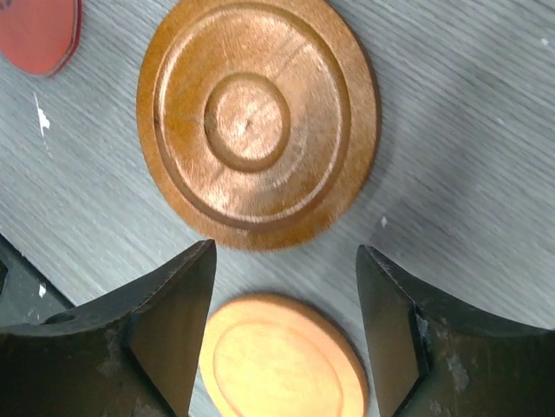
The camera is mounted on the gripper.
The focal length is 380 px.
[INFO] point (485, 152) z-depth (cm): 12.8
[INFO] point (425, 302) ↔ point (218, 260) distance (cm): 12.1
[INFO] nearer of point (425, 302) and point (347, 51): point (425, 302)
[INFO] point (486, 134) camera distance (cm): 12.6
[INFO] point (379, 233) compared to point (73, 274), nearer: point (379, 233)
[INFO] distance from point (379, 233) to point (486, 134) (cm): 5.3
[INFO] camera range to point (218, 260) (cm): 18.8
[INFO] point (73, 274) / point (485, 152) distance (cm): 24.0
